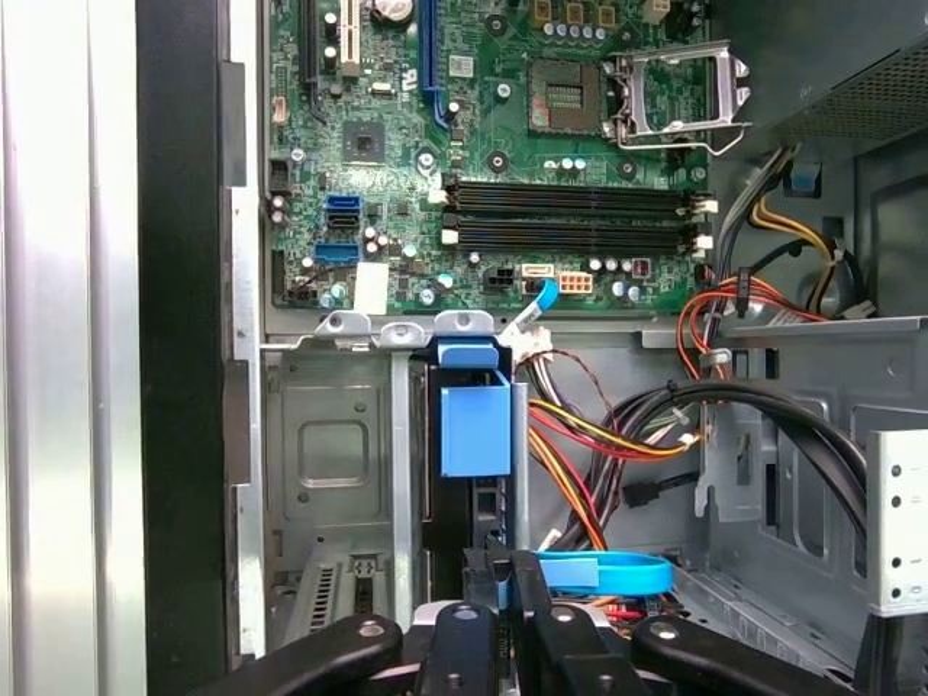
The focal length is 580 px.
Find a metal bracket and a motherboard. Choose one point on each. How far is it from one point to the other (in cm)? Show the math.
Metal bracket: at (632, 126), depth ≈ 31.8 cm
Motherboard: at (450, 170), depth ≈ 30.8 cm
Offset in the image plane ≈ 10.6 cm
Depth offset = 31.8 - 30.8 = 1.0 cm
Total distance = √(offset in the image plane² + depth offset²) = √(10.6² + 1.0²) = 10.6 cm
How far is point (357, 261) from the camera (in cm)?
29.5
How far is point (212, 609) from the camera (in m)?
0.14
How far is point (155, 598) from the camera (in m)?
0.14
